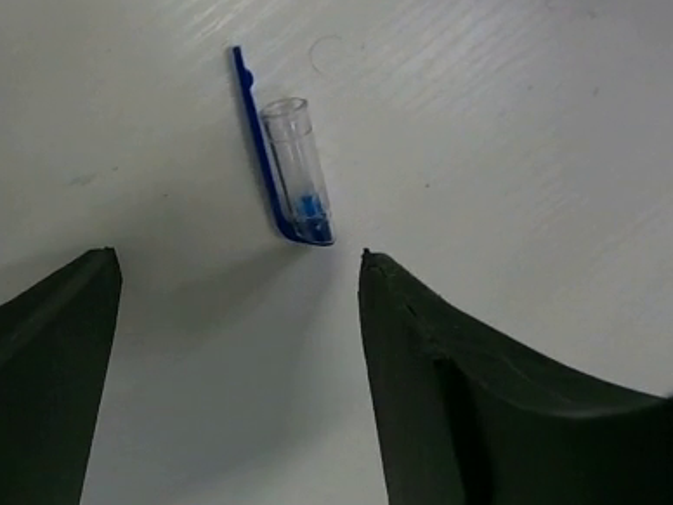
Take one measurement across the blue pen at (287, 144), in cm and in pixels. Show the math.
True span ≈ 1.4 cm
Edge pixels: (255, 152), (314, 139)
Apparent span = √((314 − 255)² + (152 − 139)²) = 60 px
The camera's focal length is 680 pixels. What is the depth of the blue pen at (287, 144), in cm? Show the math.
Depth = focal length × true span ÷ apparent span = 680 × 1.4 ÷ 60 = 15.9 cm
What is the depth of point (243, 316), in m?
0.17
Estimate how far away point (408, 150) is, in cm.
16.5
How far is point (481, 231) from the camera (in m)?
0.18
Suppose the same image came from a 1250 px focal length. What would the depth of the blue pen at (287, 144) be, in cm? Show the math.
Depth = focal length × true span ÷ apparent span = 1250 × 1.4 ÷ 60 = 29.2 cm
